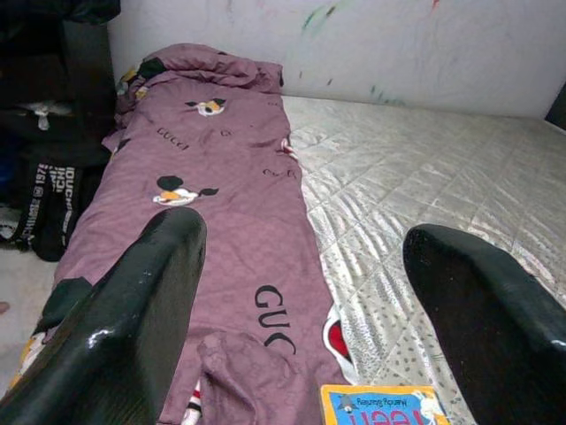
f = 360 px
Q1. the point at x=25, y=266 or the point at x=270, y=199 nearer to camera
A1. point at x=270, y=199

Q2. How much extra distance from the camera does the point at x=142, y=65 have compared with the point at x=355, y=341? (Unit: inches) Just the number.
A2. 26.6

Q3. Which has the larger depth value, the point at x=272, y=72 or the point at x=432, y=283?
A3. point at x=272, y=72

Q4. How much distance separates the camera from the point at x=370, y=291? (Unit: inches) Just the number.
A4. 24.0

